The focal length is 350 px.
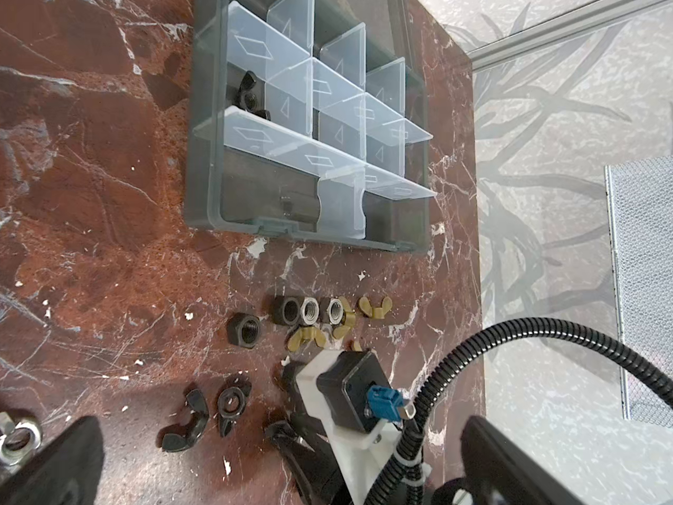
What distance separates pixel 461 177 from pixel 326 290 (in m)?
0.43

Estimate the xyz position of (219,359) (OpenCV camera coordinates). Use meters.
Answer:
(-0.090, 0.075, 0.262)

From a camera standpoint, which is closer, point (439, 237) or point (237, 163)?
point (237, 163)

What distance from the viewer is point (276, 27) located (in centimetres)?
29.0

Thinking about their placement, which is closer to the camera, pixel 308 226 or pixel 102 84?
pixel 102 84

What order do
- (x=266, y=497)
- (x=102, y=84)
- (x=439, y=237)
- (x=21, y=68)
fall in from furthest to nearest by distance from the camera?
(x=439, y=237) → (x=266, y=497) → (x=102, y=84) → (x=21, y=68)

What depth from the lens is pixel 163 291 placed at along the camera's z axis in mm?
227

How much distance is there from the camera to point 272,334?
1.001ft

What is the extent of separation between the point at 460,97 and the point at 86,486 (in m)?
0.74

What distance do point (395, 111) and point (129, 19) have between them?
0.814 feet

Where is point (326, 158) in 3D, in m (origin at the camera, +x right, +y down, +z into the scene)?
(-0.011, -0.074, 0.297)

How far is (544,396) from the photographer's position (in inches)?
28.70

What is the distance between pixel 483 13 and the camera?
0.67 metres

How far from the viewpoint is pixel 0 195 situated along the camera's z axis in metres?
0.16

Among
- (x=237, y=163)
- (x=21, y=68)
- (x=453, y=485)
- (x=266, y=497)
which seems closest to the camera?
(x=21, y=68)

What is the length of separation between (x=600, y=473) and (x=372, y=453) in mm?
672

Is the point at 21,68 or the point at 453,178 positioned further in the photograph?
the point at 453,178

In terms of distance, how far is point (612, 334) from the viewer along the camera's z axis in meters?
0.68

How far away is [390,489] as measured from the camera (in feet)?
0.66

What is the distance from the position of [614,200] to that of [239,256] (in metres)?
0.60

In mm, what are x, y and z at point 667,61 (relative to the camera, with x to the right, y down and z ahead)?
(519, -287, 637)

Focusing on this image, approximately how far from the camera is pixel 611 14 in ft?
2.16

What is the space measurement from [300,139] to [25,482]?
0.23 metres
